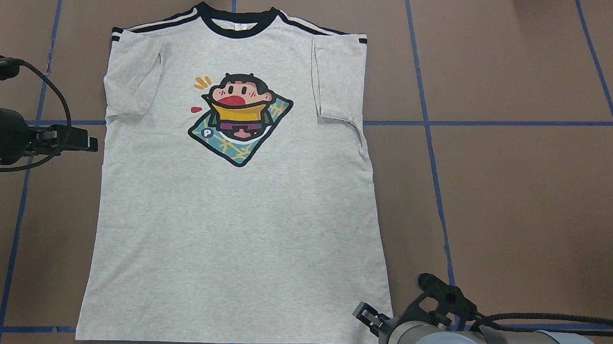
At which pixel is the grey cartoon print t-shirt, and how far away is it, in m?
(235, 200), 0.839 m
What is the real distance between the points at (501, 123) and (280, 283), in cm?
57.3
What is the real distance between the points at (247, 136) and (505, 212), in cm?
51.9
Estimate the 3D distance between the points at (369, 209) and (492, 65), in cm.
45.1
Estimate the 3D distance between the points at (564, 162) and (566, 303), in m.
0.279
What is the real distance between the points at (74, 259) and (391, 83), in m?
0.732
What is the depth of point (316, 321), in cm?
76.1
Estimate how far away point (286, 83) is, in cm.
93.2
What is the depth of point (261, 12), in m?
0.999
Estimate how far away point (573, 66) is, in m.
0.959
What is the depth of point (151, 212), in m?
0.828
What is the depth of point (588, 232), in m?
0.827
